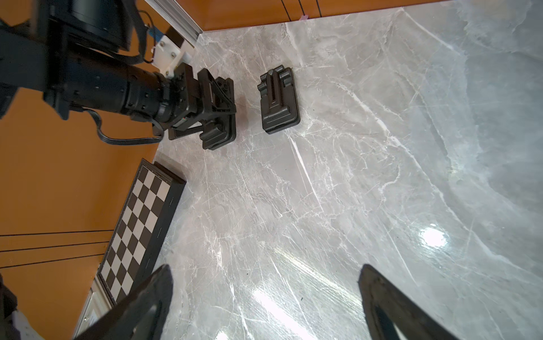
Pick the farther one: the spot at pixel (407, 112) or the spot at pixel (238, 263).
the spot at pixel (238, 263)

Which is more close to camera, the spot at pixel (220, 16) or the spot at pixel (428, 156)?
the spot at pixel (428, 156)

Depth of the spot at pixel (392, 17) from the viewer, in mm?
303 millimetres

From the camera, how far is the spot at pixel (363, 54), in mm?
315 millimetres

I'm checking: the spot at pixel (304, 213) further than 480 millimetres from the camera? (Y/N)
N

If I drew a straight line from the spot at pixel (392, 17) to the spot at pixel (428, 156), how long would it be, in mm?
218 millimetres

